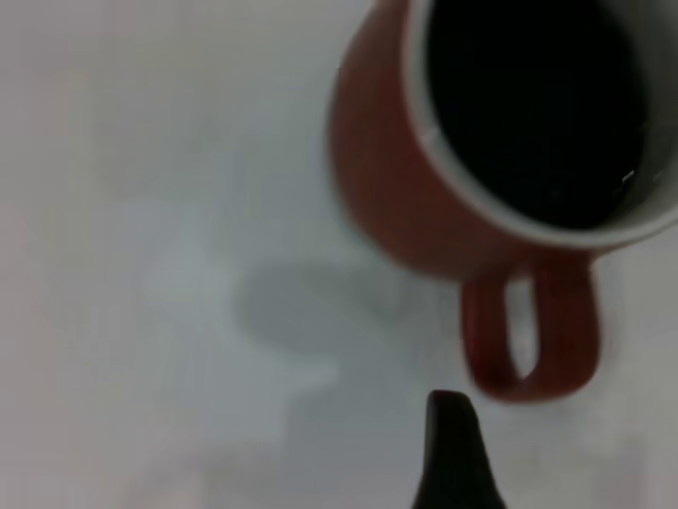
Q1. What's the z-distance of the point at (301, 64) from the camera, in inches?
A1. 9.1

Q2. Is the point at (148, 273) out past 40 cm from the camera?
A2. no

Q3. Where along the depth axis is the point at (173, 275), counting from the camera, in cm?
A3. 22.4

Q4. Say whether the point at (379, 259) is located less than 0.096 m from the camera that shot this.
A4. no

